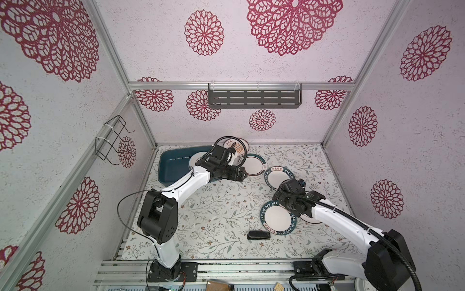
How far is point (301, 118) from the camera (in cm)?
114.6
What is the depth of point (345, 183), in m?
1.092
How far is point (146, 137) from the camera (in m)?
1.197
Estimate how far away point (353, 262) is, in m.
0.525
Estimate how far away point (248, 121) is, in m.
1.169
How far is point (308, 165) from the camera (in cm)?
113.7
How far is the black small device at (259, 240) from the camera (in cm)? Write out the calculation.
Opposite edges: (249, 240), (269, 240)
Physical size: about 9.4 cm
Size in the image = 269 - 249 = 20 px
Focal length: about 180 px
Depth = focal length * physical size / size in the image = 180 * 9.4 / 20 = 84.6 cm
